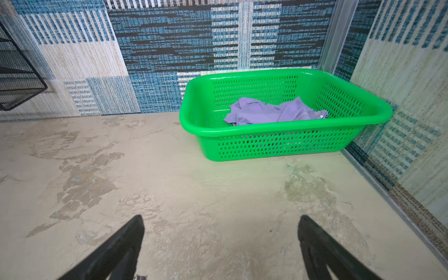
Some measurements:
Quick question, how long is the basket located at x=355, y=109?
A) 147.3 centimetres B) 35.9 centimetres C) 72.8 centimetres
B) 35.9 centimetres
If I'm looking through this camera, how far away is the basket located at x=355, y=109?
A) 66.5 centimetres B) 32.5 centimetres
B) 32.5 centimetres
